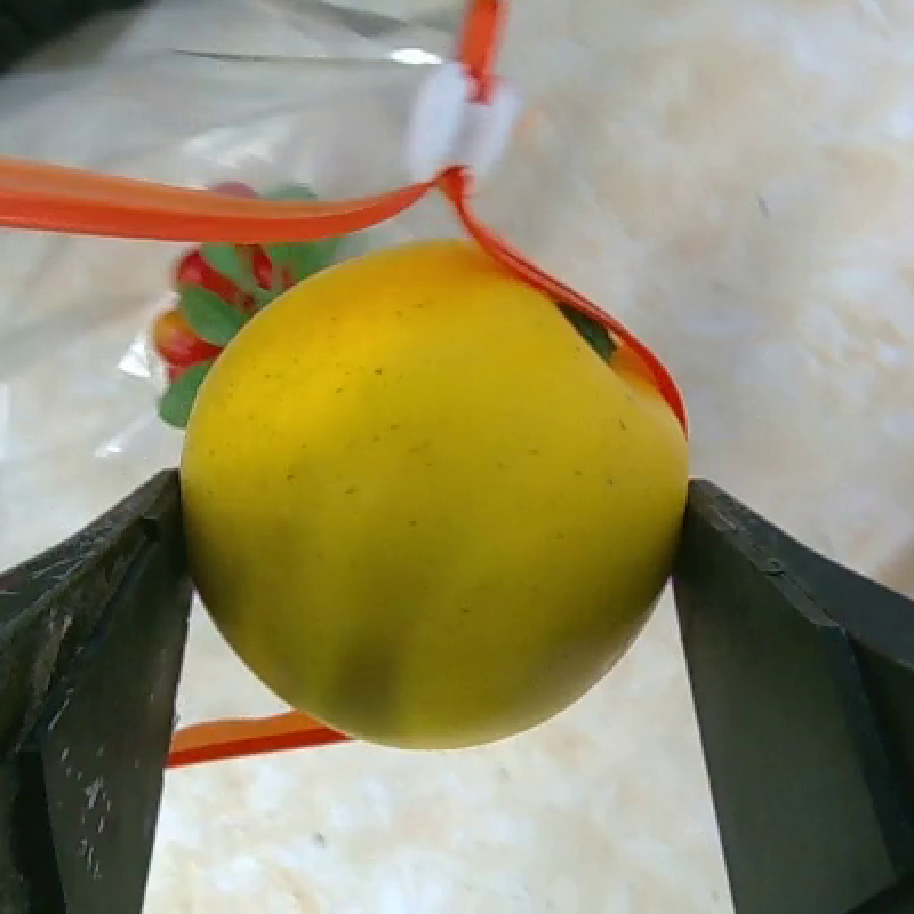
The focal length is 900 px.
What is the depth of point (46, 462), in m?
0.38
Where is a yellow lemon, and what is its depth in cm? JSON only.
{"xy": [435, 496], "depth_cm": 11.3}
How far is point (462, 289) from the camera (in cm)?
12.3
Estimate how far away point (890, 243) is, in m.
0.29
